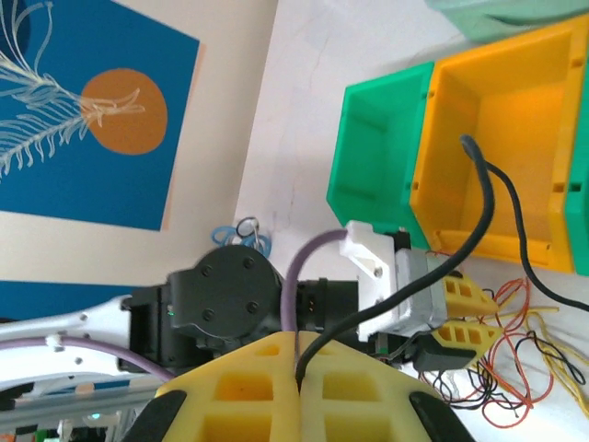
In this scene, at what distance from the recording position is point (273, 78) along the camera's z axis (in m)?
0.74

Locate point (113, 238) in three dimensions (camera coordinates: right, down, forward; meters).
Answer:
(-0.359, 0.034, 0.722)

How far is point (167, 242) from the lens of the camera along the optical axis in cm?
78.6

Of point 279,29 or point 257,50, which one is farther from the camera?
point 257,50

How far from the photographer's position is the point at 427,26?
1.480 feet

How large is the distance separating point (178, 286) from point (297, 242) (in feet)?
1.27

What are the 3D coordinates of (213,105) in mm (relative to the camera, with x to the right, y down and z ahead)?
(-175, -254, 793)

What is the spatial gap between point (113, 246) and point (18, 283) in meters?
0.17

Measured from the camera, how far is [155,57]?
2.328 feet

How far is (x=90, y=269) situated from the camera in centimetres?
70.9

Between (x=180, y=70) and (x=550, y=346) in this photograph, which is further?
(x=180, y=70)

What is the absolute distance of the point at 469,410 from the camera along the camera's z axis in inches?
13.51

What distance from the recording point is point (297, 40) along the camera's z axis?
68.9 cm

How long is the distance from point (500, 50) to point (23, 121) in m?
0.70

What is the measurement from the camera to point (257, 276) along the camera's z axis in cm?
21.4

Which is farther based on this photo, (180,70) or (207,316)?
(180,70)

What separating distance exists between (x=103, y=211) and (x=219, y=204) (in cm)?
24.4
